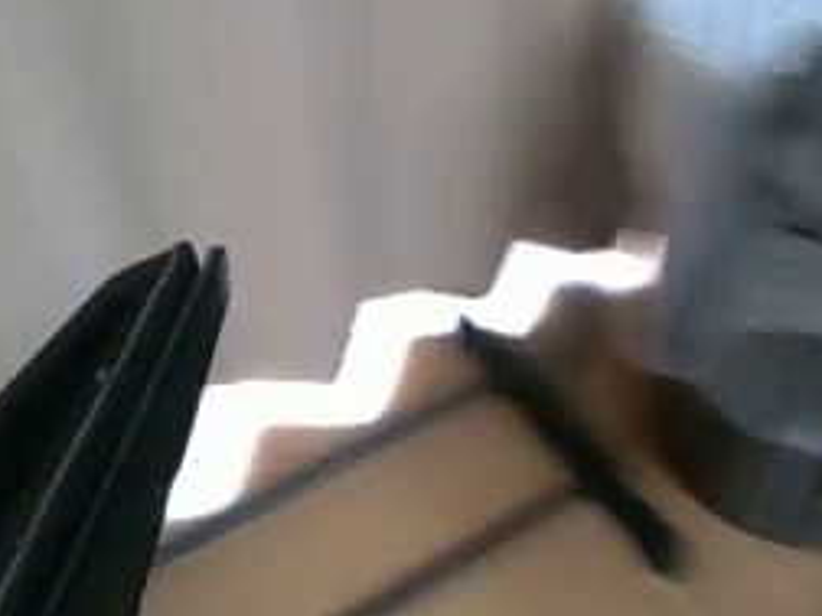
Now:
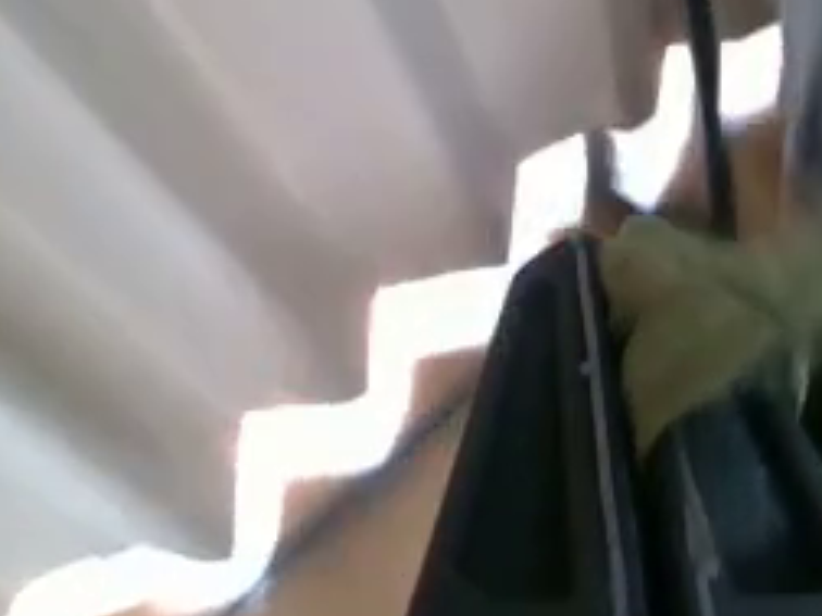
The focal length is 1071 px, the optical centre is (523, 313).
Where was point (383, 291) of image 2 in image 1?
[245, 373]
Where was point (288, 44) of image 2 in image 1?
[250, 135]
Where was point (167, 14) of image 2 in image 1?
[162, 81]
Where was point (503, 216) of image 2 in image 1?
[367, 335]
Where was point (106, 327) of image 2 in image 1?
out of view
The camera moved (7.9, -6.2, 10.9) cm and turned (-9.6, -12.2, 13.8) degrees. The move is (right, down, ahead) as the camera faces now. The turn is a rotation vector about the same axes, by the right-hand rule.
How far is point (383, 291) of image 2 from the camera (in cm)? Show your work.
Same point in image 1: (245, 373)
Lens distortion: small
Without the rotation = (245, 373) rotated by (9.6, 12.2, -13.8) degrees = (478, 231)
Shift in x = 478 − 383 = 95 px
Pixels from centre = 478 − 523 = -45 px
Depth = (focal length × move right − pixels from centre × move ahead) ÷ shift = (1071 × 7.9 − (-45) × 10.9) ÷ 95 = (8460.9 − (-490.5)) ÷ 95 = 8951.4 ÷ 95 = 94.2 cm
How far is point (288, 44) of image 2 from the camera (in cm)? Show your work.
Same point in image 1: (250, 135)
Lens distortion: small
Without the rotation = (250, 135) rotated by (9.6, 12.2, -13.8) degrees = (420, -1)
Shift in x = 420 − 288 = 132 px
Pixels from centre = 420 − 523 = -103 px
Depth = (focal length × move right − pixels from centre × move ahead) ÷ shift = (1071 × 7.9 − (-103) × 10.9) ÷ 132 = (8460.9 − (-1122.7)) ÷ 132 = 9583.6 ÷ 132 = 72.6 cm
